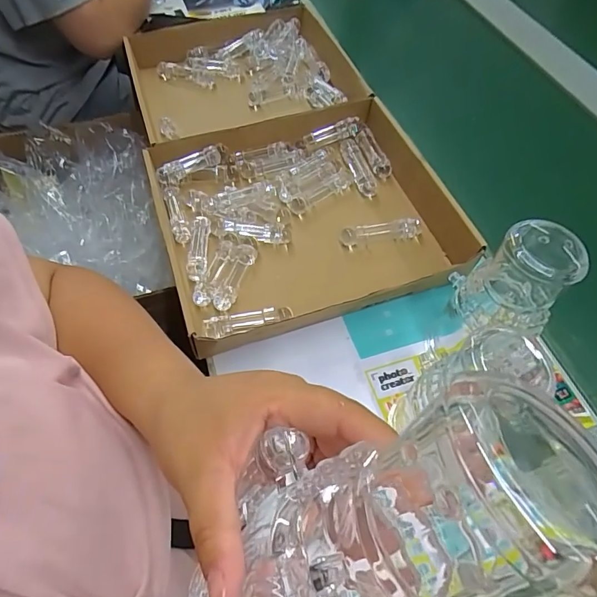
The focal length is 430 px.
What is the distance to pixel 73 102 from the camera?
855 mm

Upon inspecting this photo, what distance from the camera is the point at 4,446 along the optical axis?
20.2 centimetres

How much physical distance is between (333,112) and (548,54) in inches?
23.58

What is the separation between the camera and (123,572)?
0.728 feet

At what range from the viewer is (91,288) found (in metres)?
0.326

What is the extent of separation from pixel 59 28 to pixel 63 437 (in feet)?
2.585

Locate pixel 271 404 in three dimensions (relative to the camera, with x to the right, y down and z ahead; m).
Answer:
(-0.012, 0.046, 0.188)

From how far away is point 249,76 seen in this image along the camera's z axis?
2.273 feet

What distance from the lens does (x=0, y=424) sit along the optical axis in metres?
0.205

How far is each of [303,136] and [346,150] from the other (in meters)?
0.062

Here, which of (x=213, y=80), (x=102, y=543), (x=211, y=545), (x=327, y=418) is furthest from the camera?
(x=213, y=80)

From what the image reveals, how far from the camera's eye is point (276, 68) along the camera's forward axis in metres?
0.675

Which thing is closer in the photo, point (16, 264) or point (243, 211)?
point (16, 264)

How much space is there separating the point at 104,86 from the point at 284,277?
0.790 metres

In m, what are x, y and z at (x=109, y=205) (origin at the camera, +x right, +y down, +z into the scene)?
(-0.316, -0.155, 0.695)

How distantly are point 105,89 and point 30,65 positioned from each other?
19.4 centimetres

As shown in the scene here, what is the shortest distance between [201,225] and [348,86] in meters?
0.333

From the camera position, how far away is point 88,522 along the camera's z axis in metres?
0.215

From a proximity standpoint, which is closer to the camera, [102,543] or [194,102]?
[102,543]

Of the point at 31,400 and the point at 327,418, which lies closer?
the point at 327,418

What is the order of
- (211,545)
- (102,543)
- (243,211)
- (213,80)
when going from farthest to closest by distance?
1. (213,80)
2. (243,211)
3. (102,543)
4. (211,545)

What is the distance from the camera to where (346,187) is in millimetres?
553

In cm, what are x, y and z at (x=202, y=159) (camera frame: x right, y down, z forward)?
(-12.2, -17.7, 53.6)
